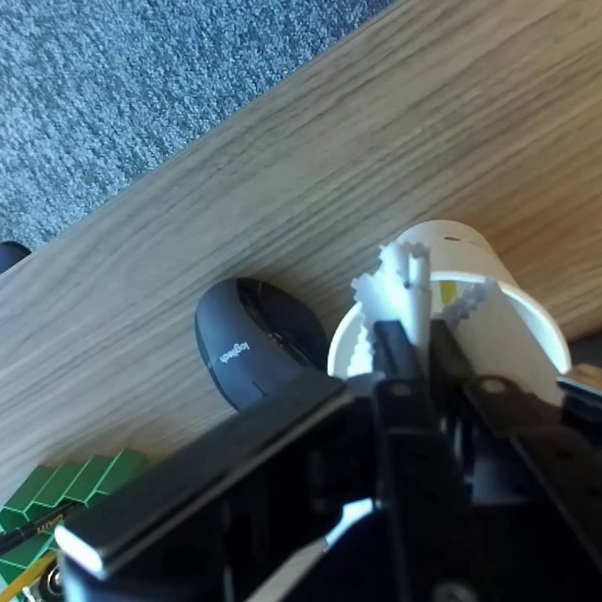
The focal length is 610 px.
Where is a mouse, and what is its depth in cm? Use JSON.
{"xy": [259, 331], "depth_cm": 32.7}
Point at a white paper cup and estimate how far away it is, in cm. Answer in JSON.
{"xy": [437, 235], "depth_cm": 28.4}
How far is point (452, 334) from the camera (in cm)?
15.8
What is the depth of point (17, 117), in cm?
116.2
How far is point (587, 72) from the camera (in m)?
0.278
